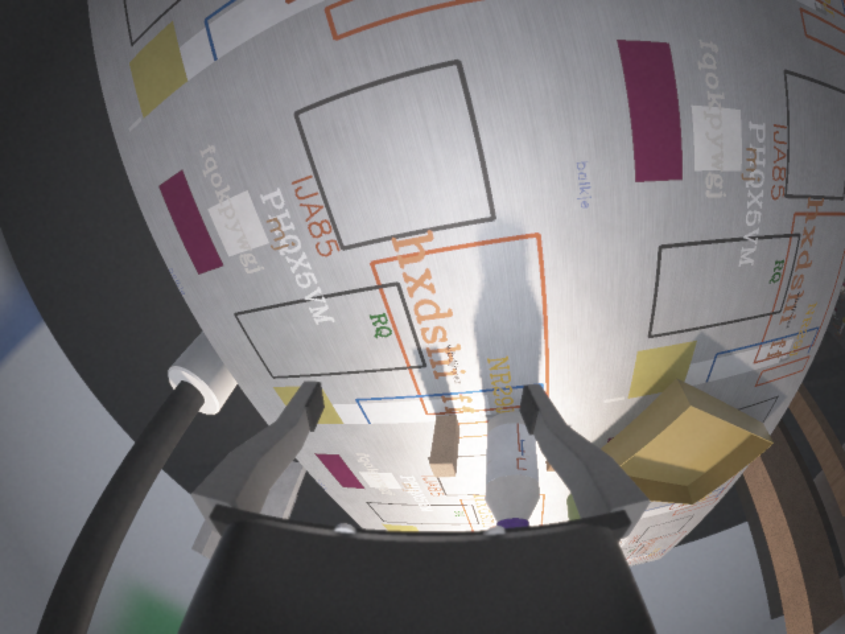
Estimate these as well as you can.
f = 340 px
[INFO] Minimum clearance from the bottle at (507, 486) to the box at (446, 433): 3 cm
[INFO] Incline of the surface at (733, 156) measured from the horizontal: 0°
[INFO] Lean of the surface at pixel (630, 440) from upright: 0°
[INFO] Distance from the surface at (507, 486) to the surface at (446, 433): 8 cm
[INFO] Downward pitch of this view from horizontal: 55°
